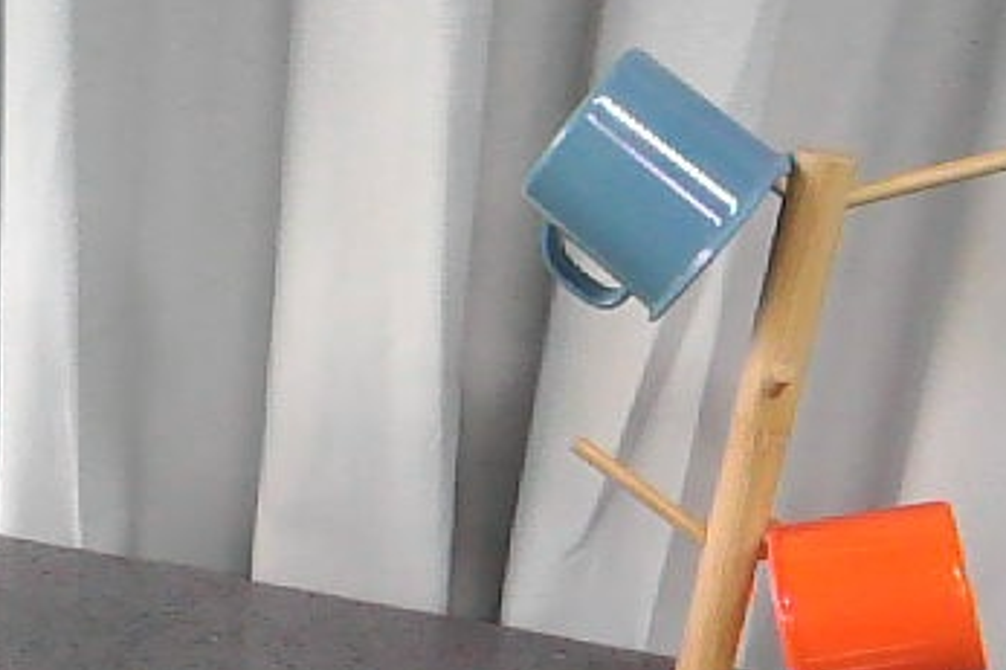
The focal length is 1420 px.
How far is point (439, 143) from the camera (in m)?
0.634
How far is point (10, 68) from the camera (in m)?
0.644
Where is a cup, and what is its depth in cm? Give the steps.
Pixel: (650, 175)
Endpoints: (563, 125), (716, 254)
Apparent size = √((716 - 563)² + (254 - 125)²) = 200 px
True size ≈ 6.7 cm
Depth = focal length × true size / apparent size = 1420 × 6.7 / 200 = 47.6 cm
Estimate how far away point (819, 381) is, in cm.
68.5
